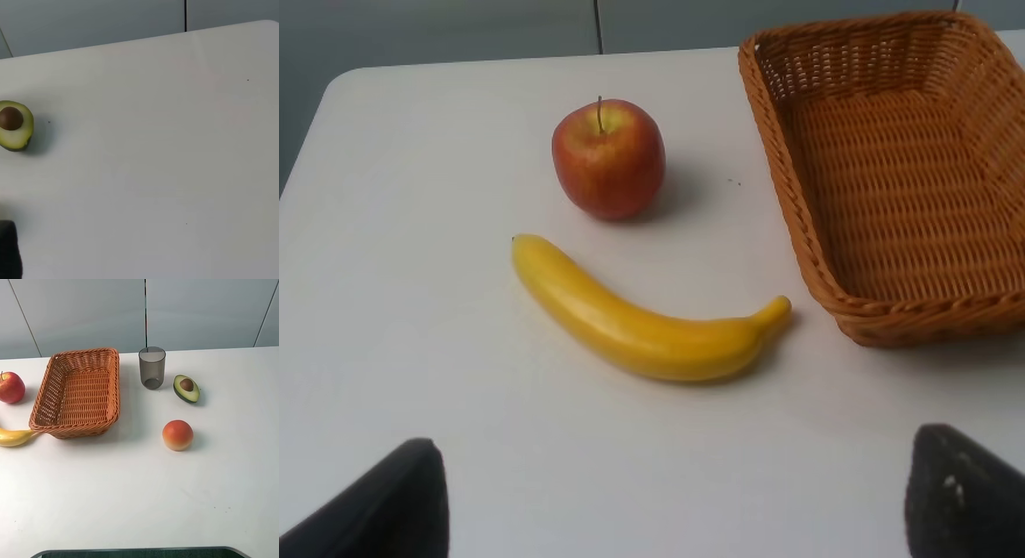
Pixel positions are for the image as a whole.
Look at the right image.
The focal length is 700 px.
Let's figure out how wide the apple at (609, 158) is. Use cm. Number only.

7.7

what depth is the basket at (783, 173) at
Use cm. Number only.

45.3

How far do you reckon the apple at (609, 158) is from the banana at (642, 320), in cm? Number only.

11.6

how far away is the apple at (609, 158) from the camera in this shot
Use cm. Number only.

46.7

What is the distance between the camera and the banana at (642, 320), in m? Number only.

0.423

